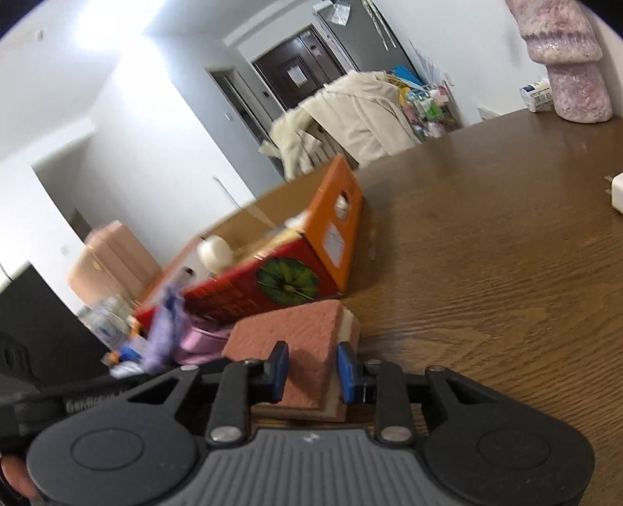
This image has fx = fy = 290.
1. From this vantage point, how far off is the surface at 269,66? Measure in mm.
3609 millimeters
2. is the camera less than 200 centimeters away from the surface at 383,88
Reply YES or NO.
YES
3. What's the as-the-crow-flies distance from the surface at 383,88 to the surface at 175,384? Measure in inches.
39.6 inches
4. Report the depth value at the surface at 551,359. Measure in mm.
110 millimeters
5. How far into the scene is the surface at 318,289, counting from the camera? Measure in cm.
25.3 centimeters
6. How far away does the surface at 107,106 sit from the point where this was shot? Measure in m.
2.253 meters
